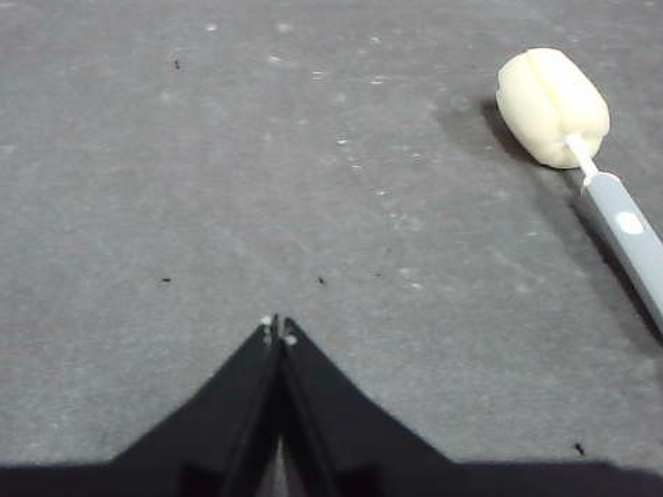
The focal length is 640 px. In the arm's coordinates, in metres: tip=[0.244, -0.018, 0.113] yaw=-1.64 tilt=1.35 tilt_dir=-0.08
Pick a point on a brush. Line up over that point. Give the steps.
Brush: pixel (608, 201)
Going straight down, the gripper lands: below the image
Gap right in the image ≈ 0.169 m
Gap up in the image ≈ 0.190 m
Image right, in the arm's axes = (cos(yaw), sin(yaw)) = (cos(-1.64), sin(-1.64)) = (-0.069, -0.998)
Image up, in the arm's axes = (-sin(yaw), cos(yaw)) = (0.998, -0.069)
Move = gap right · image right + gap up · image up = 0.169 · (-0.069, -0.998) + 0.190 · (0.998, -0.069) = (0.178, -0.182) m
New position = tip + move = (0.244, -0.018) + (0.178, -0.182) = (0.422, -0.200) m
Distance to move = √(0.178² + (-0.182)²) = 0.255 m
Lined up to begin with (within 0.02 m)? 0.255 ≥ 0.02, so no
